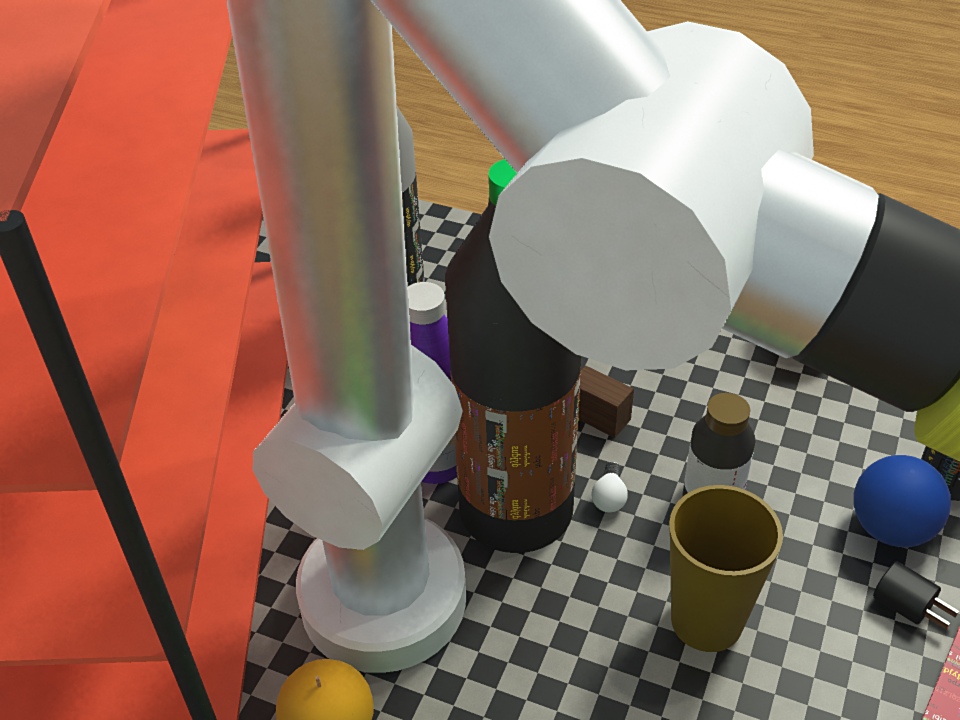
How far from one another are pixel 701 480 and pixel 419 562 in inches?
8.81

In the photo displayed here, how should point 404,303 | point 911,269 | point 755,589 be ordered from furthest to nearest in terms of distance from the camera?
point 755,589 → point 404,303 → point 911,269

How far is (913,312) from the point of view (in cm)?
39.1

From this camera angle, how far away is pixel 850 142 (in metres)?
2.567

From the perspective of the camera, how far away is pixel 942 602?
79.5 cm

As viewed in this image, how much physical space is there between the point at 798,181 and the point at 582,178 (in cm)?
8.0

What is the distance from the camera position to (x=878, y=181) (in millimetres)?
2462

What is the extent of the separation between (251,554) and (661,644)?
12.00 inches

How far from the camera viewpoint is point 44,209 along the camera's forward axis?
2.183 ft

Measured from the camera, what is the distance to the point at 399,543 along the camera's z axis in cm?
72.9

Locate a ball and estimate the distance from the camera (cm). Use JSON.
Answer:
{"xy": [902, 501], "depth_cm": 80.4}

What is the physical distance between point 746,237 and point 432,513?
21.08 inches

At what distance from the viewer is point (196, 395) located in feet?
2.500

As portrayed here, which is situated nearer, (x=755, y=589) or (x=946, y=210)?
(x=755, y=589)

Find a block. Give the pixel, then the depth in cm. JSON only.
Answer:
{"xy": [604, 402], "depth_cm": 91.0}

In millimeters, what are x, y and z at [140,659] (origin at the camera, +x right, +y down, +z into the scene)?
(-185, 163, 626)

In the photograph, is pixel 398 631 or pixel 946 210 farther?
pixel 946 210

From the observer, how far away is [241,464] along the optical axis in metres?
0.913

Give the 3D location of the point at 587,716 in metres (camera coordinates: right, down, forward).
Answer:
(0.071, 0.235, 0.758)
